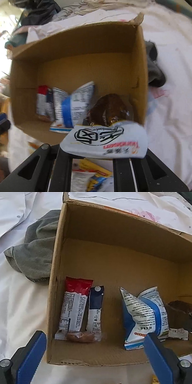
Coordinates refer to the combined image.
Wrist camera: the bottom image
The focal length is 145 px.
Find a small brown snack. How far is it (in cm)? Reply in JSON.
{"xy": [81, 337], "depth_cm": 21.8}
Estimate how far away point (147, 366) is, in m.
0.237
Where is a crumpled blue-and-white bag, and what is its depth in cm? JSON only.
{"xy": [143, 316], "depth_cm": 20.3}
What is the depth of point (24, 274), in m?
0.235
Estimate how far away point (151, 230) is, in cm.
18.0
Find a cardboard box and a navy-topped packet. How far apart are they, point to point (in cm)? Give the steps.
Cardboard box: at (117, 255), depth: about 25.8 cm
Navy-topped packet: at (95, 309), depth: about 23.1 cm
Difference across the image: about 10.5 cm
Depth difference = 25.8 - 23.1 = 2.7 cm
Distance = sqrt(difference across the image^2 + depth difference^2) = sqrt(10.5^2 + 2.7^2) = 10.8 cm
